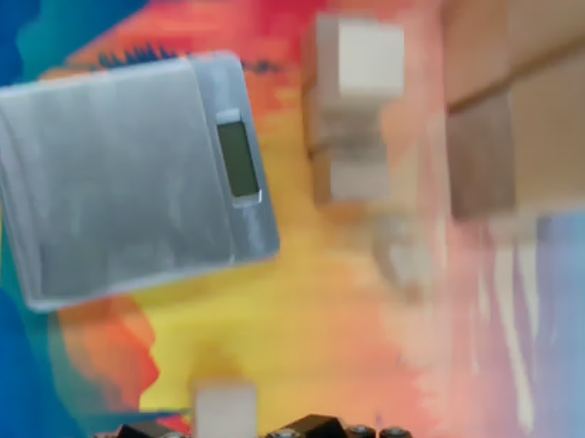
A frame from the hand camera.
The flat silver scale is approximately 126 millimeters in width.
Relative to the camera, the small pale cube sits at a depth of 296 millimeters.
